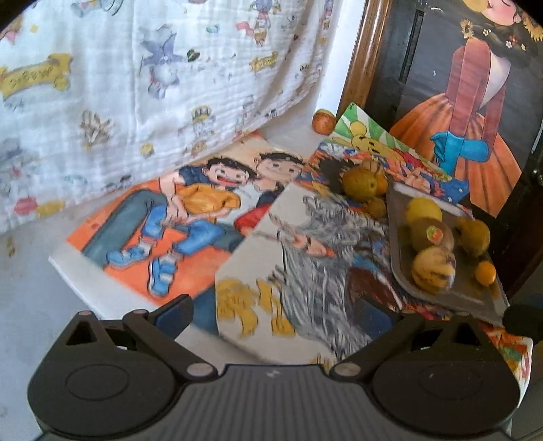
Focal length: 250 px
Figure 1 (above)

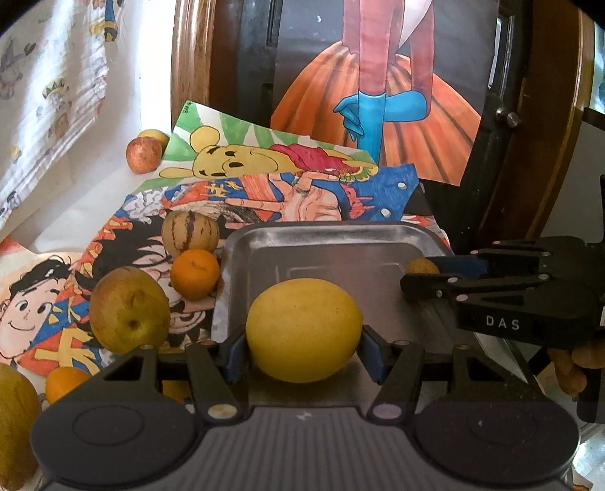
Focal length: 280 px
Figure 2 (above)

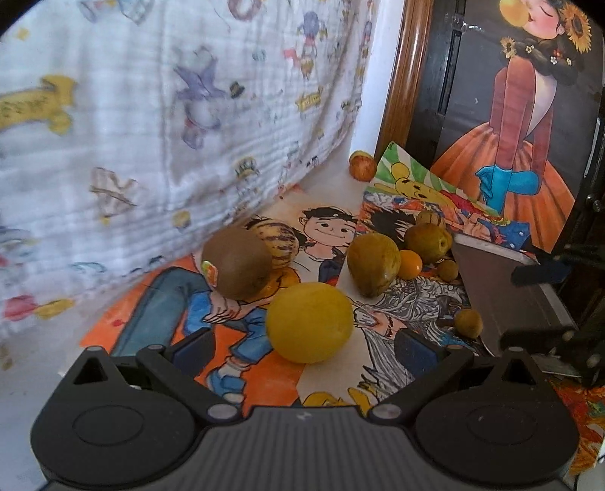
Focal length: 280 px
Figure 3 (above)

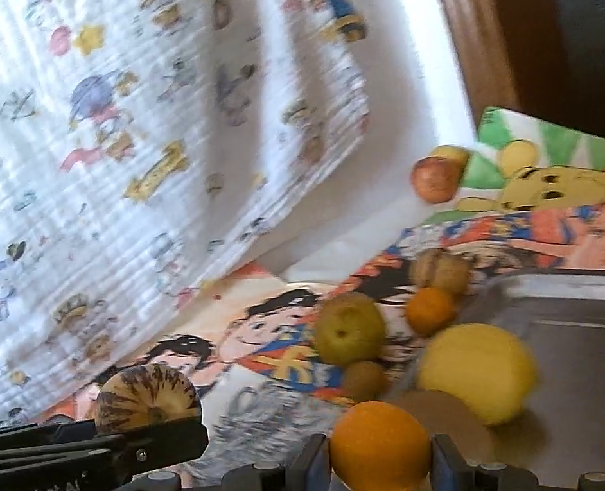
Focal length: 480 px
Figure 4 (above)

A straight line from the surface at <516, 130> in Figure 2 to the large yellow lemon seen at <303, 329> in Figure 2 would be 0.931 m long.
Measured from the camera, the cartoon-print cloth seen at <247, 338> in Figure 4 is 0.432 m away.
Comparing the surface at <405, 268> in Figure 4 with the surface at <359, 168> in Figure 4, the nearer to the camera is the surface at <405, 268> in Figure 4.
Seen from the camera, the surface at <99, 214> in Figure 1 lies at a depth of 0.217 m.
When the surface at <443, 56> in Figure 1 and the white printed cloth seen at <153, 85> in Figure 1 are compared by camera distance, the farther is the surface at <443, 56> in Figure 1.
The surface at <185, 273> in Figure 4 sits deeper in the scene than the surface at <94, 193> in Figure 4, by 0.064 m.
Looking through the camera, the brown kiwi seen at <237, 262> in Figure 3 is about 0.210 m away.
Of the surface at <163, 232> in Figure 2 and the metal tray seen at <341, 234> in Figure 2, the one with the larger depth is the metal tray seen at <341, 234> in Figure 2.
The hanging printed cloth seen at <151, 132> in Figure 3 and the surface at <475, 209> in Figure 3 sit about 0.749 m from each other.
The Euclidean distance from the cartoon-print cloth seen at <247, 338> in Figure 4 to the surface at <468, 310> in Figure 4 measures 0.203 m.
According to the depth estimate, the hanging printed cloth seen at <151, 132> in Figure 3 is 0.136 m from the camera.
